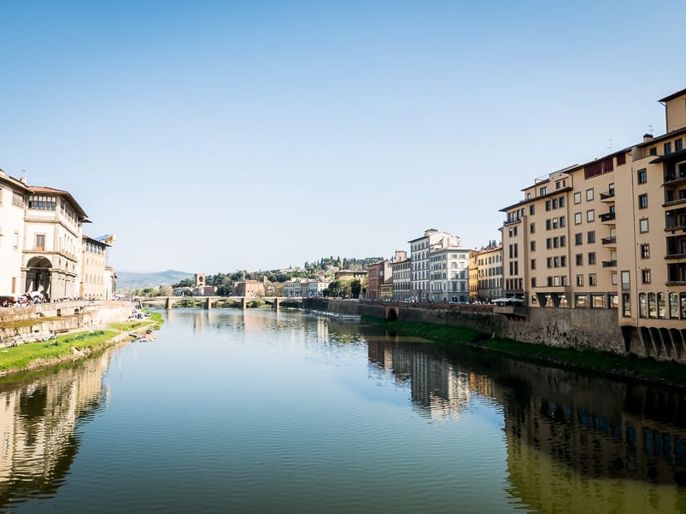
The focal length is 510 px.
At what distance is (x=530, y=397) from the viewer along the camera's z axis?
38481mm

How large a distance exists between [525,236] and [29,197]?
2675 inches

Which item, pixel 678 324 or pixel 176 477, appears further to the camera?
pixel 678 324

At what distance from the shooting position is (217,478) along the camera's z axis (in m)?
21.7

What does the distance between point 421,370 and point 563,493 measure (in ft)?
105

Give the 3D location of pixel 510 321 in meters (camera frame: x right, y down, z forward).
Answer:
(21.67, 8.34, 65.83)

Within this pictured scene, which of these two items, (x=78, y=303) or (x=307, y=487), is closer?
(x=307, y=487)

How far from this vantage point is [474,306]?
250ft

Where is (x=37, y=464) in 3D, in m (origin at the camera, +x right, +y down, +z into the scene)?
(-13.57, 9.20, 22.78)

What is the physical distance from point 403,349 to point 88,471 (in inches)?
2033

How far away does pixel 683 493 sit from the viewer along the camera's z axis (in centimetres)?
2048

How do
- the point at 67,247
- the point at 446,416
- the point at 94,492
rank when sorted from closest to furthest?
the point at 94,492 < the point at 446,416 < the point at 67,247

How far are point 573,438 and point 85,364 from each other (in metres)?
44.3

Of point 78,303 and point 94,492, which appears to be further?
point 78,303

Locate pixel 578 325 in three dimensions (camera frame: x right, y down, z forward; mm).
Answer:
(24895, 7262, 53679)

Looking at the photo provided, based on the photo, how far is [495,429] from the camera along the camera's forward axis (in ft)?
99.5

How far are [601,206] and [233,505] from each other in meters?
49.9

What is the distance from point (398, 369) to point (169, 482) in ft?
114

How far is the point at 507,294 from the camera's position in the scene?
7188 cm

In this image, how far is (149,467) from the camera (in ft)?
74.8

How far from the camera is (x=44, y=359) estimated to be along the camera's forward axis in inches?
1798

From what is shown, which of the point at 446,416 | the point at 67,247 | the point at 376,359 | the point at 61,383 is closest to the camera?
the point at 446,416

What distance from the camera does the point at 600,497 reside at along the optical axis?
20075 millimetres
